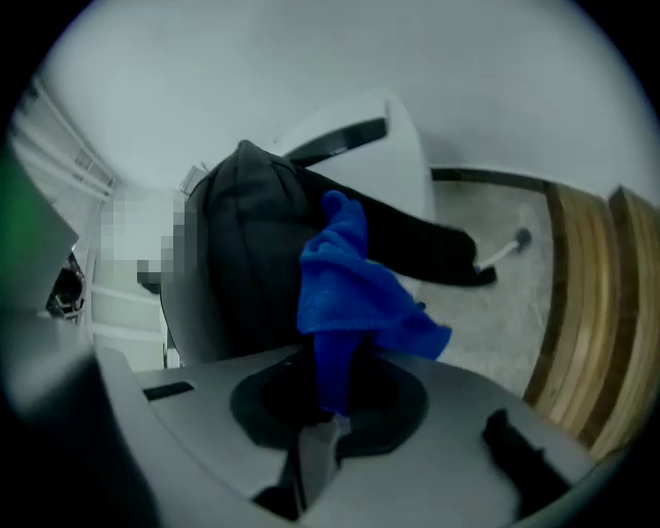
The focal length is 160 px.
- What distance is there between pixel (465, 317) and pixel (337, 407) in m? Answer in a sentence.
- The distance of pixel (465, 317) from pixel (337, 407) is about 0.619 m.
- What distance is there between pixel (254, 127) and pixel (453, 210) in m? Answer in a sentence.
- The distance of pixel (254, 127) from pixel (453, 210) is about 1.005 m.
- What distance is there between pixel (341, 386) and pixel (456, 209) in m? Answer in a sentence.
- The distance of pixel (341, 386) from pixel (456, 209) is about 0.793 m.
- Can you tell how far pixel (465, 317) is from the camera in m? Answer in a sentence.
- The camera sees pixel (465, 317) at a depth of 0.455 m.
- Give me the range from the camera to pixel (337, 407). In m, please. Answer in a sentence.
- Relative to the camera, pixel (337, 407) sits at a depth of 0.080 m.
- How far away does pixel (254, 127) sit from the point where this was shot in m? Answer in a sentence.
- The distance from the camera to pixel (254, 127) is 0.550 m.
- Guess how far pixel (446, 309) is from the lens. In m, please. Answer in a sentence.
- Relative to the camera, pixel (446, 309) sits at a depth of 0.503 m.
